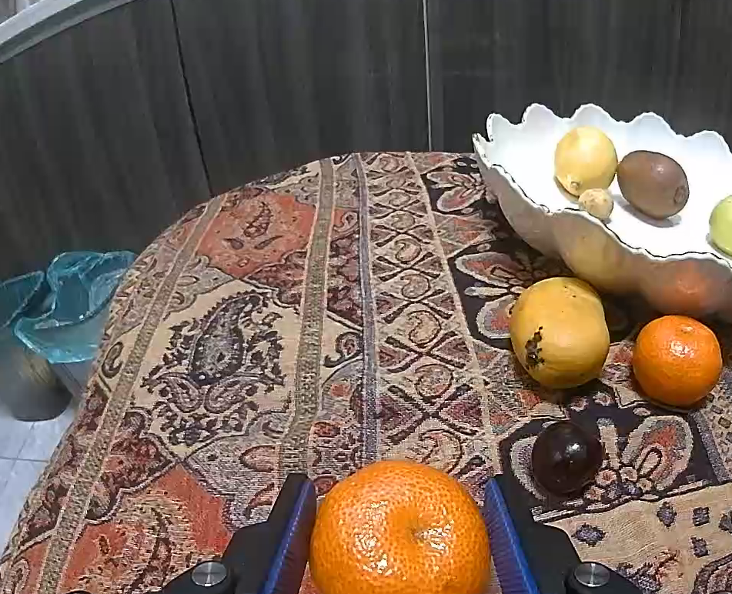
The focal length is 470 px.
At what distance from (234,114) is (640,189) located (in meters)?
0.653

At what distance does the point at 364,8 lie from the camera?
64.3 cm

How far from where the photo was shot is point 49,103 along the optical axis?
705 mm

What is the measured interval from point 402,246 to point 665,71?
70.7cm

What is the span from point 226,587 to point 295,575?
0.068 ft

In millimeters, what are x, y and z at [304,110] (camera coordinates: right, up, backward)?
(-105, 314, -746)

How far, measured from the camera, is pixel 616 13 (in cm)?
60.5

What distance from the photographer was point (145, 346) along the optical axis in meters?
0.255

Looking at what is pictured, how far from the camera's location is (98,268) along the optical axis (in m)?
0.892

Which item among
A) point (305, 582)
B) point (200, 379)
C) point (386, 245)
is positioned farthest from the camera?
point (386, 245)

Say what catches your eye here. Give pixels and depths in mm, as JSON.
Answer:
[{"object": "patterned tablecloth", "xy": [290, 335], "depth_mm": 250}]

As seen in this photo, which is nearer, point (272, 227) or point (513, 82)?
point (272, 227)

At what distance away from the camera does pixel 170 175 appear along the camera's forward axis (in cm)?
81.0

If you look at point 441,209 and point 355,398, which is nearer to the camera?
point 355,398

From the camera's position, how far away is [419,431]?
7.55 inches

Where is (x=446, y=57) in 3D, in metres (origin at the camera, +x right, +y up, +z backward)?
(0.120, 0.389, -0.685)

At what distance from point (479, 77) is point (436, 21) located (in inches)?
4.62

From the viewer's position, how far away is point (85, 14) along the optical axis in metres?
0.613
